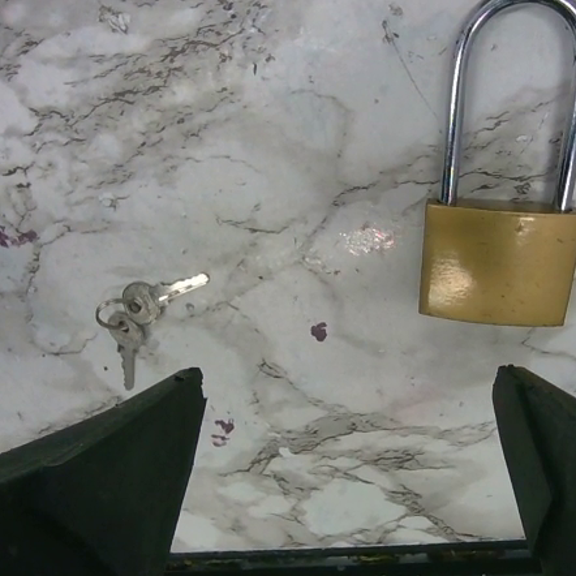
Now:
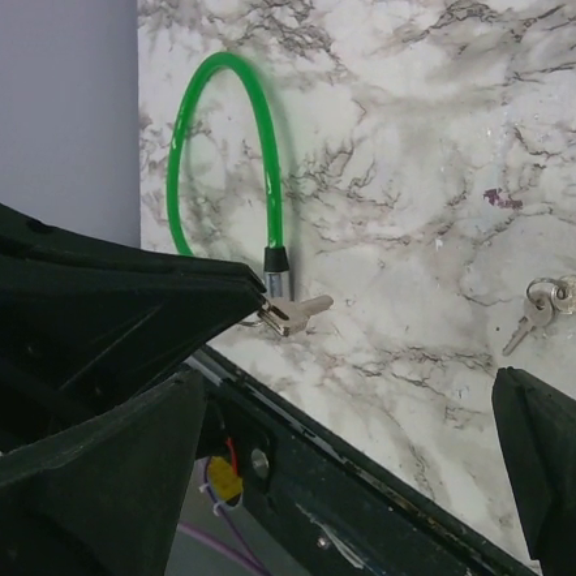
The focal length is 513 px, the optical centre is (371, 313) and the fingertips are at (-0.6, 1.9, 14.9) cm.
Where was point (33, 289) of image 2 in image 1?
out of view
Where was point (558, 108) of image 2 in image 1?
out of view
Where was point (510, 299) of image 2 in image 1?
[95, 334]
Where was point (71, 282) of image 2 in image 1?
out of view
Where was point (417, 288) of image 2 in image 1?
out of view
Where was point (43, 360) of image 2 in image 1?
out of view
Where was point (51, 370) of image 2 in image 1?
out of view
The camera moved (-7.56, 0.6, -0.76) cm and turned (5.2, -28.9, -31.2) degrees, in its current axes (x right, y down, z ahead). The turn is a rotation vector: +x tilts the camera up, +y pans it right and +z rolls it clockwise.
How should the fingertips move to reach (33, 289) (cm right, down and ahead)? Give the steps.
In image 1: out of view, so can't triangulate
Depth ≈ 16.3 cm
Right of the camera ≈ -10.9 cm
Down from the camera ≈ -0.8 cm
From the fingertips = (right, down, depth) - fingertips = (-10.9, -0.8, 16.3) - (-0.6, 1.9, 14.9) = (-10.3, -2.7, 1.4) cm
Between the fingers? no
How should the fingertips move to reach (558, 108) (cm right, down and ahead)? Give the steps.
In image 1: out of view, so can't triangulate
Depth ≈ 25.5 cm
Right of the camera ≈ 9.4 cm
Down from the camera ≈ -10.3 cm
From the fingertips = (right, down, depth) - fingertips = (9.4, -10.3, 25.5) - (-0.6, 1.9, 14.9) = (10.0, -12.2, 10.6) cm
Between the fingers? no
